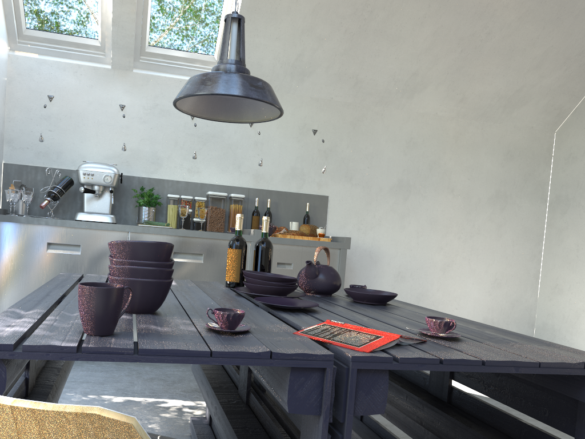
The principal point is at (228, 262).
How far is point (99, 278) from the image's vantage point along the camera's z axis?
7.55ft

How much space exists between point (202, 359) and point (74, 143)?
3609 millimetres

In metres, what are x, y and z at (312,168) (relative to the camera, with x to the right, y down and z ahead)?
(0.77, -0.87, 4.64)

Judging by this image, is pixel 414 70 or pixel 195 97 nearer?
pixel 195 97

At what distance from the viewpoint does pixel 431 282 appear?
4959 millimetres

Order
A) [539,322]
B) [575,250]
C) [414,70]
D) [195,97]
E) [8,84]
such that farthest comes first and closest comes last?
[539,322]
[575,250]
[414,70]
[8,84]
[195,97]

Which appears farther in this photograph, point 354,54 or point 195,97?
point 354,54

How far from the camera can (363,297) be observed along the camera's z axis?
2.10 metres

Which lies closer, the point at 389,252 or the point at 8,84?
the point at 8,84

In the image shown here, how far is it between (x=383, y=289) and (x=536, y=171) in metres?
2.06

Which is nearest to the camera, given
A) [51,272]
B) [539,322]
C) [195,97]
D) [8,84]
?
[195,97]

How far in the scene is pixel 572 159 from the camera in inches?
193

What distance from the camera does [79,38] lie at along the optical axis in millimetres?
4171

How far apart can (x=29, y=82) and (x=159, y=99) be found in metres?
1.06

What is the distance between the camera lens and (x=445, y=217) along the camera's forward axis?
4.94m

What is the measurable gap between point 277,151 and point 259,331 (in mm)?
3484

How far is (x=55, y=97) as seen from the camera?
13.6 feet

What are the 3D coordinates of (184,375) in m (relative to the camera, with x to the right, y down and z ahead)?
(-0.34, 0.82, 3.60)

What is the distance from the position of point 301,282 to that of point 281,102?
107 inches

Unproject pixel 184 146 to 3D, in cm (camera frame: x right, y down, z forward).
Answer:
(-40, -102, 439)

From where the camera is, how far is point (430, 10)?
13.3 ft

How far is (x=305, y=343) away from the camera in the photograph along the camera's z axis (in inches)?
47.4

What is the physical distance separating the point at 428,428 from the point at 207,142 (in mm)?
3172
